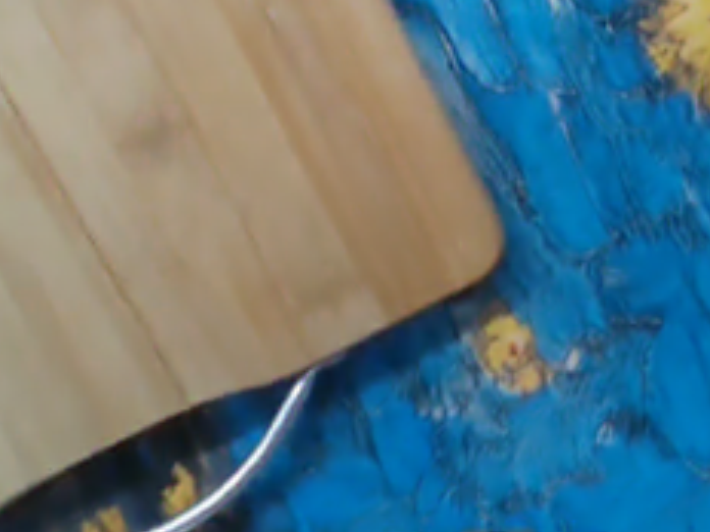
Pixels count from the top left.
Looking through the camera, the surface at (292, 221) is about 35.6 centimeters away.
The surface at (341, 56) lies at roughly 34.8 centimeters from the camera.
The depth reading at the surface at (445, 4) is 35.8 centimeters.
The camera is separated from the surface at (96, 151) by 35.9 centimeters.
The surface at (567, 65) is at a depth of 35.7 centimeters.
